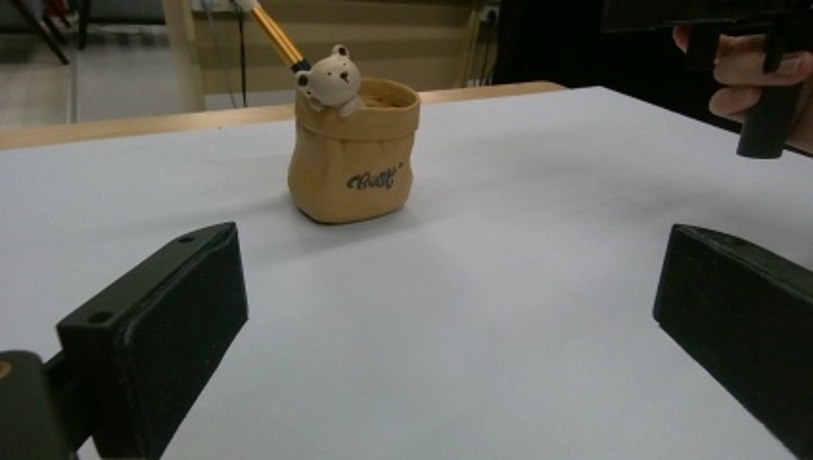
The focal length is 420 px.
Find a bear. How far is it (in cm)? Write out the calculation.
Position in the image: (328, 81)
Edges: (319, 61), (349, 114)
Apparent span = sqrt((349 - 319)^2 + (114 - 61)^2) = 61 px
Physical span ≈ 3.1 cm
Depth = focal length * physical span / apparent span = 420 * 3.1 / 61 = 21.3 cm
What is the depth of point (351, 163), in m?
0.25
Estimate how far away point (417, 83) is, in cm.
185.5
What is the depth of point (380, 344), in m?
0.20
